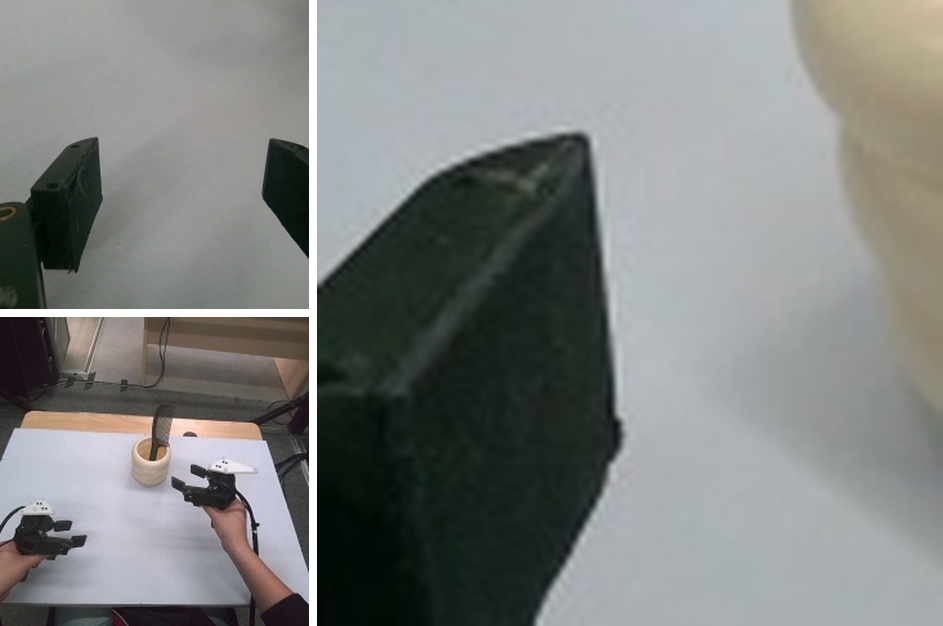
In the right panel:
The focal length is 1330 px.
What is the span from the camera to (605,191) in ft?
1.110

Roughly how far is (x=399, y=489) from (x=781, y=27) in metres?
0.307

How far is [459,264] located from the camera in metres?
0.089

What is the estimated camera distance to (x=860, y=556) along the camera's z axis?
0.236 metres

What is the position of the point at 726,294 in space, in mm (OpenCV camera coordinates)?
(22, -4, 296)

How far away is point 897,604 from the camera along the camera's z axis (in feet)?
0.743

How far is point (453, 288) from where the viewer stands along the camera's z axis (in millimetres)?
86

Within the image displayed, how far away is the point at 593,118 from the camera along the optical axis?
1.185 feet

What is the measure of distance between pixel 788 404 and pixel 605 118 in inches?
4.76

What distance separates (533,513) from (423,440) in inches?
0.67

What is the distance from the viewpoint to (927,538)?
0.767ft

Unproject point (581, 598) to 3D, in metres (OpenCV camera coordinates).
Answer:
(-0.007, 0.052, 0.252)

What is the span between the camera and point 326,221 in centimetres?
36.5

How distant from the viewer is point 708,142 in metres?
0.338

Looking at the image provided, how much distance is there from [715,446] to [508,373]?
18.1cm

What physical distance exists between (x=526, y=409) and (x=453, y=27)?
1.120 feet

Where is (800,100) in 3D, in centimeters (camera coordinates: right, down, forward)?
(4.4, -5.5, 33.9)

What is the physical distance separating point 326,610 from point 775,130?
0.872 ft
